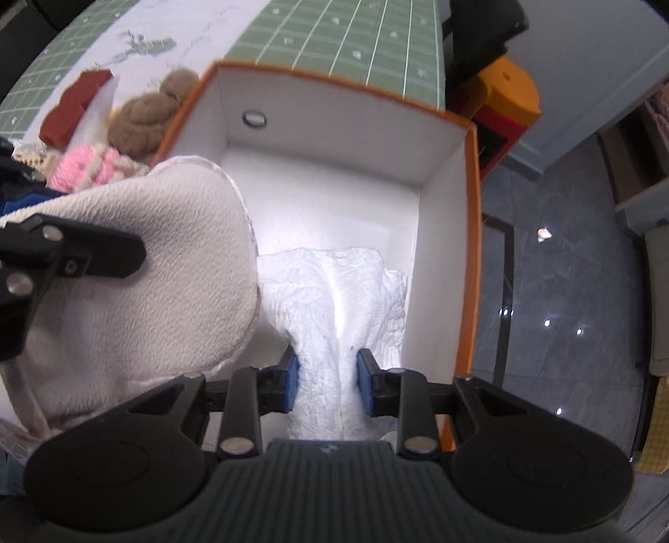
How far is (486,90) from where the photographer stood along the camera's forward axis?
65.0 centimetres

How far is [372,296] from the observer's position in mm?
153

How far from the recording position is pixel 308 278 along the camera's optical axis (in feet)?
0.507

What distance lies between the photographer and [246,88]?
0.708ft

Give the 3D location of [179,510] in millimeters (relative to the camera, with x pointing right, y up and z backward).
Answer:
(-25, -38, -37)

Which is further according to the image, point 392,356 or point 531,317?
point 531,317

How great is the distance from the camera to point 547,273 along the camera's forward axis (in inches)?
48.21

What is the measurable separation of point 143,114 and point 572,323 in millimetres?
1727

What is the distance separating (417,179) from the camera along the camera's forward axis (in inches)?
11.90

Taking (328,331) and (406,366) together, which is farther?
(406,366)

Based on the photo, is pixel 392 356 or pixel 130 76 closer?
pixel 392 356

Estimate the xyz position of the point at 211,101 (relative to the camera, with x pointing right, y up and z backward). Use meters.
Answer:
(-0.096, 0.146, -0.212)

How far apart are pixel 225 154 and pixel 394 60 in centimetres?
28.3

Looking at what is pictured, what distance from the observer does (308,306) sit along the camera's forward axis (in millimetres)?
142

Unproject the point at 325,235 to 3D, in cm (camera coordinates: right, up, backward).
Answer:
(-0.4, 4.3, -29.2)

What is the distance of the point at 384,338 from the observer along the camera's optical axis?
6.22 inches

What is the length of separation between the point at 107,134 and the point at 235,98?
13.9 centimetres

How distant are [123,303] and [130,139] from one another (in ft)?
0.727

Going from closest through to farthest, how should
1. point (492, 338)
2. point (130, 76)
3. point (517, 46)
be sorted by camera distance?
point (130, 76) → point (517, 46) → point (492, 338)

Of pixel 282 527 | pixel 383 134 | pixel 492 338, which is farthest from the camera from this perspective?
pixel 492 338

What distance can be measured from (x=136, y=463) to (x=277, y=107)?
267 millimetres

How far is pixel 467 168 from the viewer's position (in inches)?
8.33

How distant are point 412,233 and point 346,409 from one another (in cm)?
22.3
